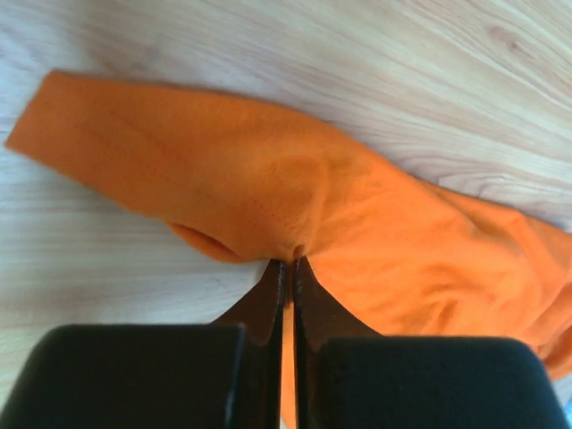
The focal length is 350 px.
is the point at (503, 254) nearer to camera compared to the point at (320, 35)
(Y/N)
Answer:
N
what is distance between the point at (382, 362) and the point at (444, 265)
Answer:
approximately 189 mm
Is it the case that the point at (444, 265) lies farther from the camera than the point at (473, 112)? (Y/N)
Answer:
Y
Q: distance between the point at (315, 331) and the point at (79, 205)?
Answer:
approximately 82 mm
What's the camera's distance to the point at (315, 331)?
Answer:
approximately 73 mm
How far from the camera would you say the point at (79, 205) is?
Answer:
approximately 105 mm
